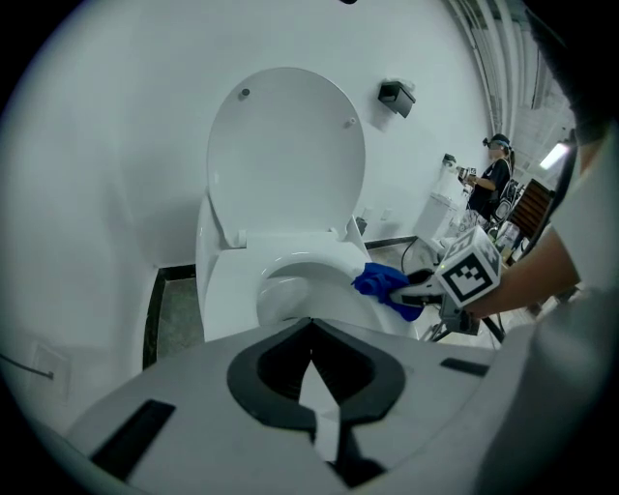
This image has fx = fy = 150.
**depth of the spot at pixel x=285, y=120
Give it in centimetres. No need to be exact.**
24 centimeters.

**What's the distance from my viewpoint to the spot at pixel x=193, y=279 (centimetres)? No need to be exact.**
62 centimeters.

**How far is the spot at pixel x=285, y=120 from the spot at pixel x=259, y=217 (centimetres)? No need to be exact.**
22 centimeters.

